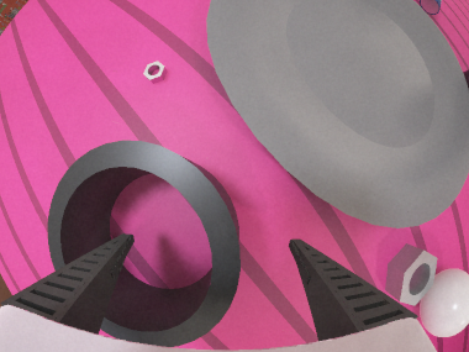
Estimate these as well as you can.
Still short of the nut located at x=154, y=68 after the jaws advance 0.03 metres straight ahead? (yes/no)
yes
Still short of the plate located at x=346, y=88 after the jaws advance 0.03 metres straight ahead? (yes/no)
yes
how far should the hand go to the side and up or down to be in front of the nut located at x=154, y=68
Roughly 0.039 metres to the left and 0.091 metres up.
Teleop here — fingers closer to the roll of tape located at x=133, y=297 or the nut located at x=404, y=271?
I'd say the roll of tape.
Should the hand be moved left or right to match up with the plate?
Right.
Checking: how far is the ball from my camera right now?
0.087 metres.
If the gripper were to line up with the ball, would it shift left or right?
Hmm, right.
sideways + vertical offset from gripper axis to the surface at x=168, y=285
The offset is 0.029 metres to the left and 0.046 metres down.
